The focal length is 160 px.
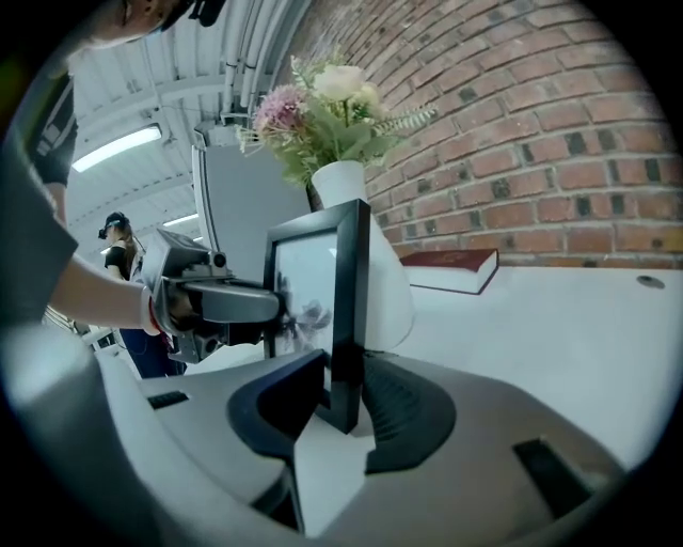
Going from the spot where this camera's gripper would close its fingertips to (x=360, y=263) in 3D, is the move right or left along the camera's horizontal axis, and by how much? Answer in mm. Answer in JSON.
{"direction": "right", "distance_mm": 20}

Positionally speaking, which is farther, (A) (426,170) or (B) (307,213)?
(B) (307,213)

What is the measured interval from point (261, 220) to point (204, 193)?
30.7 cm

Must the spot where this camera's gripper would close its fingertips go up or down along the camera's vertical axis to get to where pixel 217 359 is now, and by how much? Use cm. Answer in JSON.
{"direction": "down", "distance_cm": 12.1}

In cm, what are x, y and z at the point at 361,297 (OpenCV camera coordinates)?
(1.4, 2.0, 10.3)

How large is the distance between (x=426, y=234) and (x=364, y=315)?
422 mm

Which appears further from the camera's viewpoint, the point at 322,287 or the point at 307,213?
the point at 307,213

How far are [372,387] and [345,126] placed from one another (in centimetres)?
19.5

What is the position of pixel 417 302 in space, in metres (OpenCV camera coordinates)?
(0.135, 0.063, 0.257)

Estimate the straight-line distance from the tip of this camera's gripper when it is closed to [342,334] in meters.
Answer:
0.013

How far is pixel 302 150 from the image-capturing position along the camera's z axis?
0.133 metres

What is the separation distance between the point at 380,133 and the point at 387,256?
120 millimetres

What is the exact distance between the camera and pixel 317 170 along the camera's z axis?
155 mm

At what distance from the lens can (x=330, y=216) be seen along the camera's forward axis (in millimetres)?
112

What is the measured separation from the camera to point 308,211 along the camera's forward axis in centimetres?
84.1

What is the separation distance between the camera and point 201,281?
144 mm

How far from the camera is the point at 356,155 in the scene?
0.442 ft

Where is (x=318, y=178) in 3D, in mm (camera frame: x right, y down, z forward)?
(-22, -90, 153)

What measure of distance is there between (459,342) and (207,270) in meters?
0.305

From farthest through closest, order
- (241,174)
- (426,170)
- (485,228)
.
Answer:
(241,174) > (426,170) > (485,228)

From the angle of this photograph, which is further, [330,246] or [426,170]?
[426,170]

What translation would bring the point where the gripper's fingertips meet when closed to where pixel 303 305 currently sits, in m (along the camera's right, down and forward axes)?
(-0.021, -0.023, 0.014)

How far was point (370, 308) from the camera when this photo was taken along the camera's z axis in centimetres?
14.7

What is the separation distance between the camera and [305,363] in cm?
8.5

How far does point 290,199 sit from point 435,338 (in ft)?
2.776

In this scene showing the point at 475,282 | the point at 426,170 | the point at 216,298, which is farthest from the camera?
the point at 426,170

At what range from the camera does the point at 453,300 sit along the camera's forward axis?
22.3 cm
